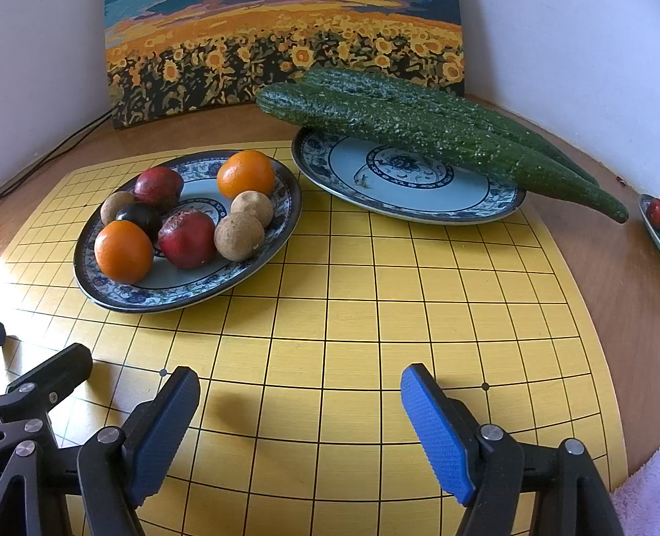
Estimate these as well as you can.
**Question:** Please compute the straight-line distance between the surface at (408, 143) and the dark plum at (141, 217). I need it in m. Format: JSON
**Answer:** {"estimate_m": 0.175}

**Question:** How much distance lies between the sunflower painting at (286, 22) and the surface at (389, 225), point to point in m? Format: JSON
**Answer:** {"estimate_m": 0.324}

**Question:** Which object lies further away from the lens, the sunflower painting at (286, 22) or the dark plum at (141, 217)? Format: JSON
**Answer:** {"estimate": "sunflower painting"}

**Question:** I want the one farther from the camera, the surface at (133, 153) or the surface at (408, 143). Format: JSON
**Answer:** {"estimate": "surface at (133, 153)"}

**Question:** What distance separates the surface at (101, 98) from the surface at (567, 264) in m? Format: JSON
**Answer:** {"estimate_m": 0.634}

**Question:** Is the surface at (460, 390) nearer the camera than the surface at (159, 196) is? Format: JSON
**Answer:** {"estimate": true}

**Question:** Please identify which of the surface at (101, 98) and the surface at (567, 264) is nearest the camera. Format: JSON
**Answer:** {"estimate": "surface at (567, 264)"}

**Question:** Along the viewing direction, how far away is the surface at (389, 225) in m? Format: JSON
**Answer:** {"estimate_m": 0.189}

